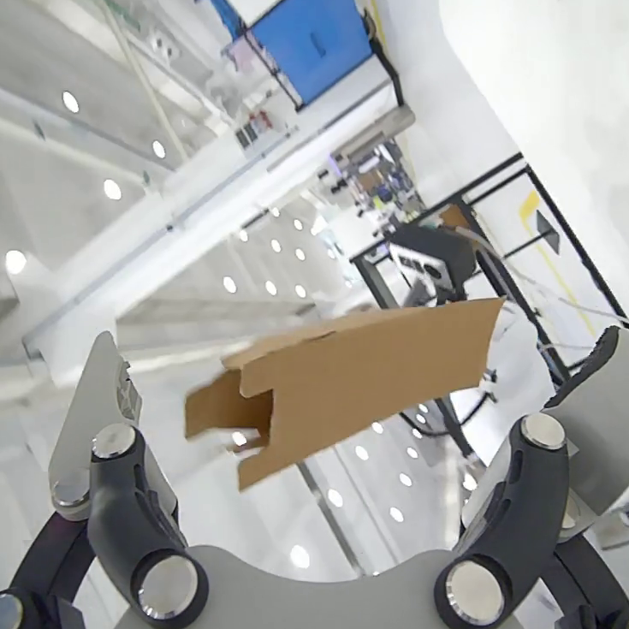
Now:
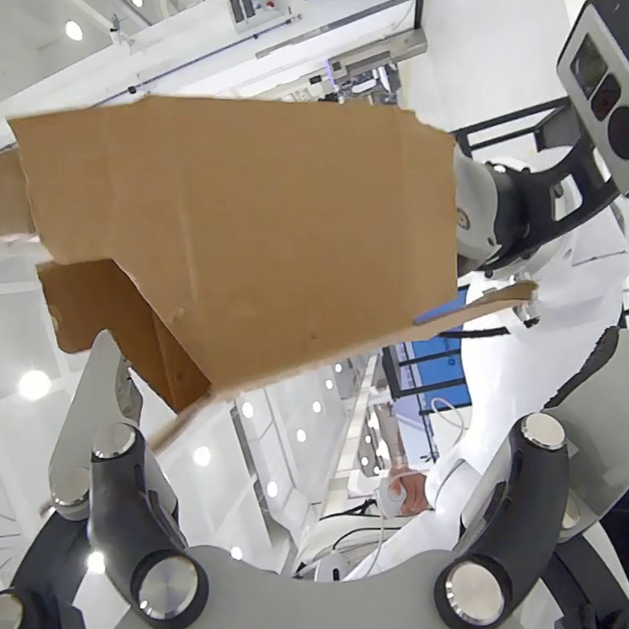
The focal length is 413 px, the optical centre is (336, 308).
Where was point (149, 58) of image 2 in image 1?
[178, 198]
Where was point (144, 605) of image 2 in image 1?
on the gripper
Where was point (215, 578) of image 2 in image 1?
on the gripper
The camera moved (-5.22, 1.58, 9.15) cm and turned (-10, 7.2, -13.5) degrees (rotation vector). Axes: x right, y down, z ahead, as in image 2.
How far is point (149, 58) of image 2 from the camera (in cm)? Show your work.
Same point in image 1: (178, 198)
Lens distortion: too large to triangulate
Depth by eye ≈ 353.2 cm
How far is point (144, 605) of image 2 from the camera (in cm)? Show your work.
Same point in image 1: it moves with the camera, so can't triangulate
Depth by eye ≈ 5.4 cm
